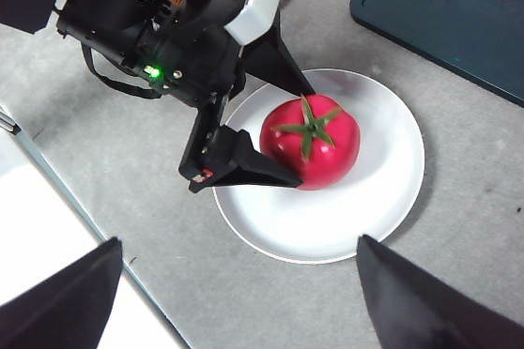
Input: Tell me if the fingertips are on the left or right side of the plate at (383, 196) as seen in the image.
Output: left
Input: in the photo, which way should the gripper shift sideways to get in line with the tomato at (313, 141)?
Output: right
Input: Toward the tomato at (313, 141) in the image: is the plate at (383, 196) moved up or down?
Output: up
